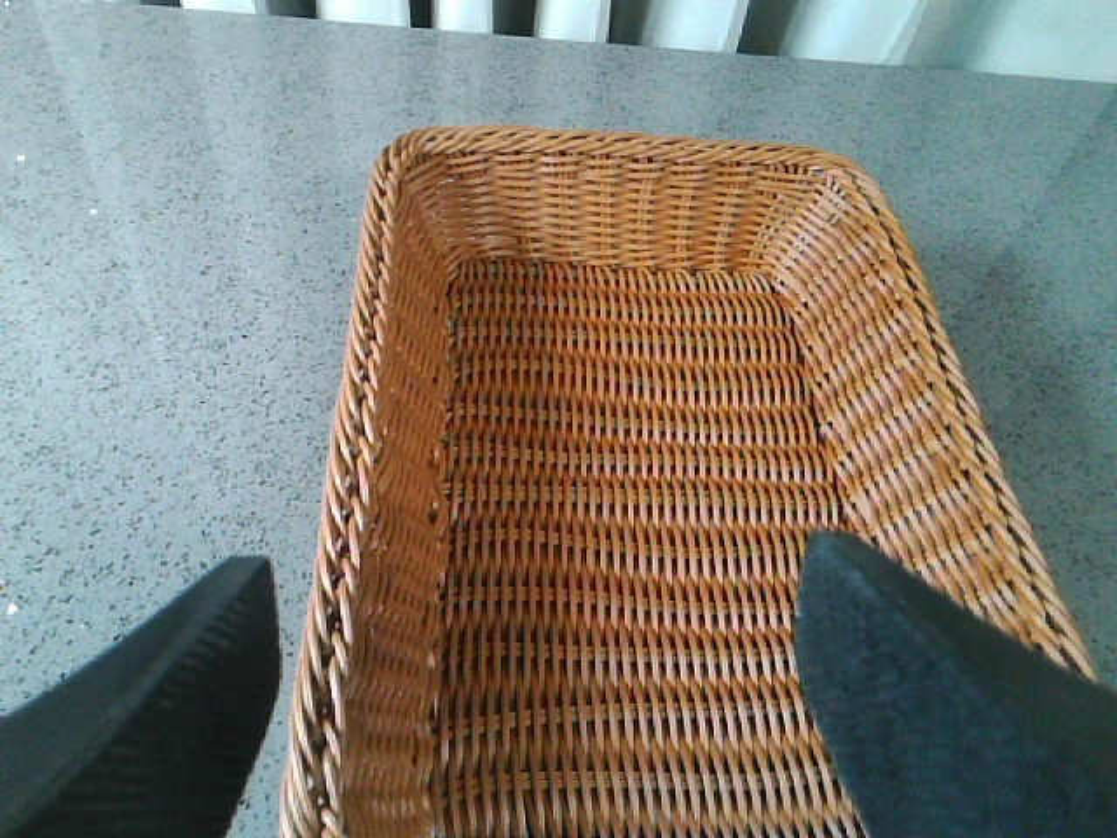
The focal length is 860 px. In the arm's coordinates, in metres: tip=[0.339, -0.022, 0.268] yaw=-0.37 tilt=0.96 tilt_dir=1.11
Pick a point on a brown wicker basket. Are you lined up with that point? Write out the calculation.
Brown wicker basket: at (646, 358)
Spot straight below the gripper: (451, 824)
Error right in the picture ~ 0.074 m
Error up in the picture ~ 0.198 m
Picture right, in the arm's axes = (cos(yaw), sin(yaw)) = (cos(-0.37), sin(-0.37)) = (0.932, -0.362)
Picture up, in the arm's axes = (-sin(yaw), cos(yaw)) = (0.362, 0.932)
Move = error right * picture right + error up * picture up = 0.074 * (0.932, -0.362) + 0.198 * (0.362, 0.932) = (0.141, 0.158) m
Target = tip + move = (0.339, -0.022) + (0.141, 0.158) = (0.480, 0.136) m
Distance to move = sqrt(0.141**2 + 0.158**2) = 0.212 m
Lined up (within 0.02 m)? 0.212 >= 0.02, so no
